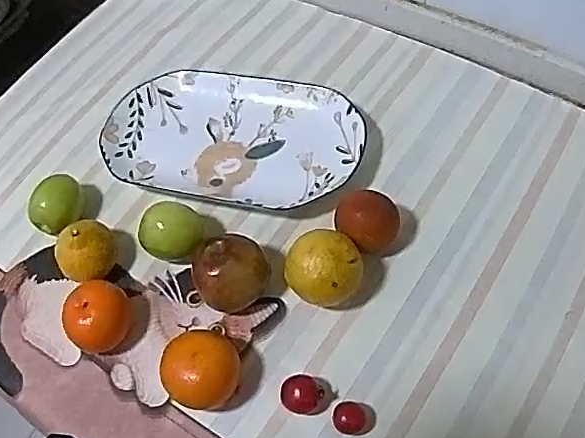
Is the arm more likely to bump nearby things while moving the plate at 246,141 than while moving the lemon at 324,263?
yes
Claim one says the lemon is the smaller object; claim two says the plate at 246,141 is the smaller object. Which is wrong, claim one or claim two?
claim two
